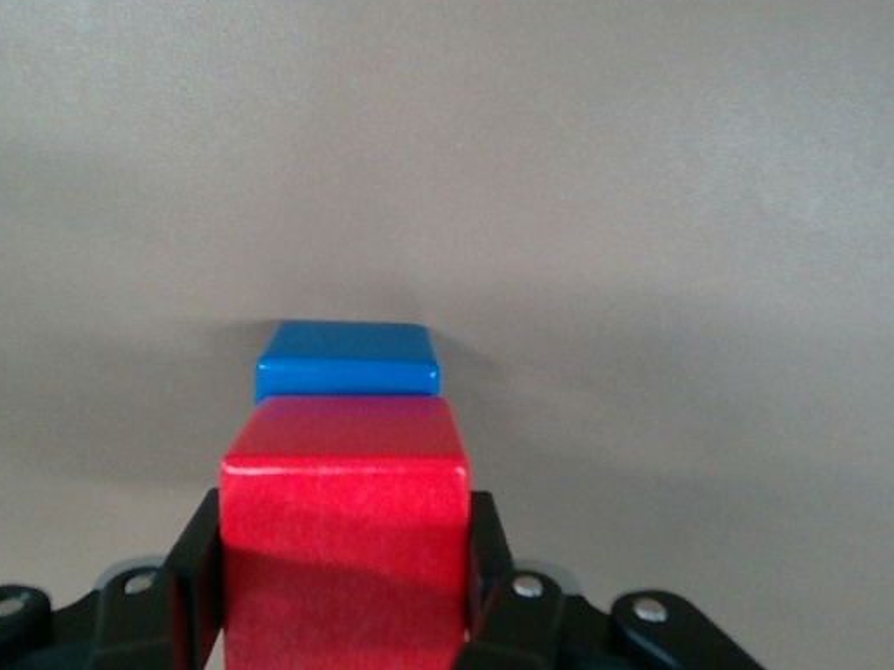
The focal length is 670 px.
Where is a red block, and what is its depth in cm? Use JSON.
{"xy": [347, 490], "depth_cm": 13.3}
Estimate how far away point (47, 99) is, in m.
0.210
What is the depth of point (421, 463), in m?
0.134
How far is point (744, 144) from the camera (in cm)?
22.1
